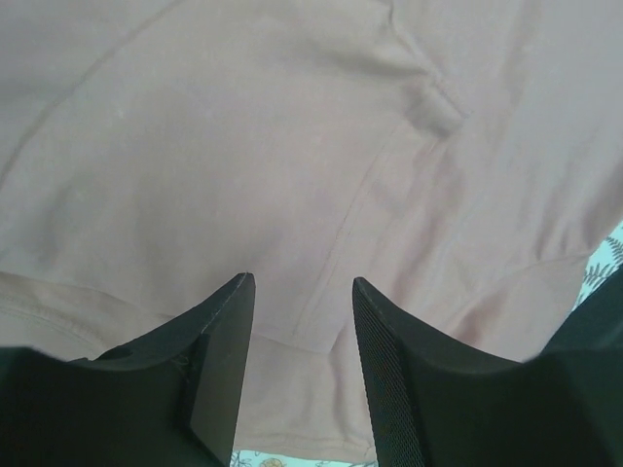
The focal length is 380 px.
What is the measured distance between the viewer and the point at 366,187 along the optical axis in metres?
0.209

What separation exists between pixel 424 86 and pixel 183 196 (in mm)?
136

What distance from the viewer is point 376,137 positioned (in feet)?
0.660

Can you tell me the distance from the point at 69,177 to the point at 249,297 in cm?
10.2

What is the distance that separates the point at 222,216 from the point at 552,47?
0.204 m

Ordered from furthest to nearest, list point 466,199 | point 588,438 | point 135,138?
point 466,199, point 135,138, point 588,438

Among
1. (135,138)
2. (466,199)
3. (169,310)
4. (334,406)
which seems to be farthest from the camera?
(334,406)

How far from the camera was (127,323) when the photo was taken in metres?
0.200

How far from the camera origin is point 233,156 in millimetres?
186

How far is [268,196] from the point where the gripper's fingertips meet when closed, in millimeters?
64

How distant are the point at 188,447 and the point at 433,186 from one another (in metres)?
0.190

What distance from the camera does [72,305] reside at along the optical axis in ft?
0.622

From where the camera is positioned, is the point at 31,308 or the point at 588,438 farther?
the point at 31,308

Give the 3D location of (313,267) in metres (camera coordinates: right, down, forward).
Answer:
(0.006, 0.017, 0.217)

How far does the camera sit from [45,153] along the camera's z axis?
165 mm

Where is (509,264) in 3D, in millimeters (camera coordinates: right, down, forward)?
(138, 18, 254)

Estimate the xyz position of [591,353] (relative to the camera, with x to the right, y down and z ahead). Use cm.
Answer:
(2.5, 1.0, 3.3)

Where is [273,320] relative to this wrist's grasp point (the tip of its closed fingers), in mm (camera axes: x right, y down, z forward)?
(-17, 31, 73)

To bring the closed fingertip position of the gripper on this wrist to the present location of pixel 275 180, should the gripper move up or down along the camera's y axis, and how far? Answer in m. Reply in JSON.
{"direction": "up", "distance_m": 0.047}

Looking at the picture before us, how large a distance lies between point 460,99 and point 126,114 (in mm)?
170

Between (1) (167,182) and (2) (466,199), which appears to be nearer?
(1) (167,182)

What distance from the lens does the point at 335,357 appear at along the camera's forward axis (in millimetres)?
243

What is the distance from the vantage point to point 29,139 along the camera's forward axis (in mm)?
162

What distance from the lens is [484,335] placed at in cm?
27.0

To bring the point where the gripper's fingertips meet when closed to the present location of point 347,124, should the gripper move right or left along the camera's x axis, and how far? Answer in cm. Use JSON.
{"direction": "right", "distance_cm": 2.3}

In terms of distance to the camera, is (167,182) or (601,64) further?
(601,64)

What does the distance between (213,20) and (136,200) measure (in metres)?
0.088
